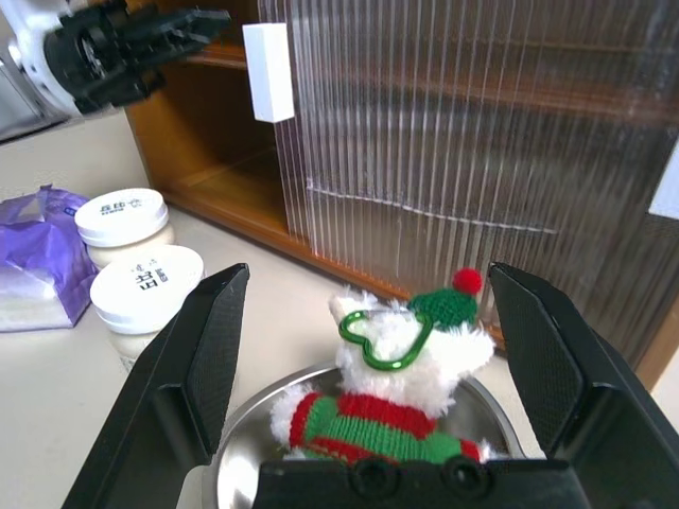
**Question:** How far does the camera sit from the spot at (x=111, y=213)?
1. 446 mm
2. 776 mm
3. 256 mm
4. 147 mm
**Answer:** 3

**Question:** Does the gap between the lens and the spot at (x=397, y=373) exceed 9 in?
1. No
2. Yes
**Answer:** 1

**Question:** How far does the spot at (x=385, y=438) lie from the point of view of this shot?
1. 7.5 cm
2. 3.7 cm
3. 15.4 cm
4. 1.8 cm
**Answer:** 3

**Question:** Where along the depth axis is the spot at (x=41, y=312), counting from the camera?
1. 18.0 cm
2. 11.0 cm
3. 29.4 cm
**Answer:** 3

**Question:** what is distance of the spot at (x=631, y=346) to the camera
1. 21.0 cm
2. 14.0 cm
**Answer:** 1

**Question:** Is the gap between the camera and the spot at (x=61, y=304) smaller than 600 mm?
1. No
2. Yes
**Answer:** 2

